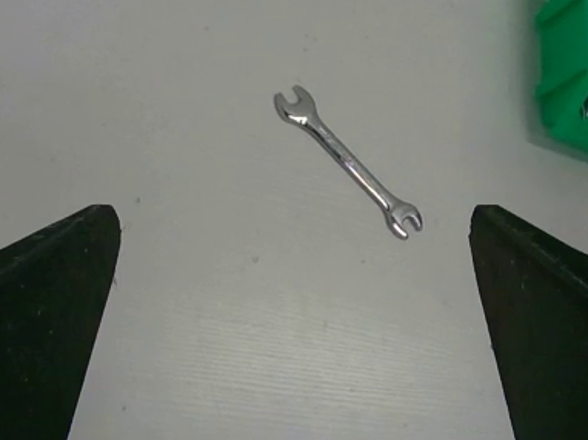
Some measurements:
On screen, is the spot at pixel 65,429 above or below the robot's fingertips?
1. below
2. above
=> 1
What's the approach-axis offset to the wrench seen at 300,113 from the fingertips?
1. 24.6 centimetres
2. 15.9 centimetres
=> 1
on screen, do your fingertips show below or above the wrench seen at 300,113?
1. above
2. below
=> 2
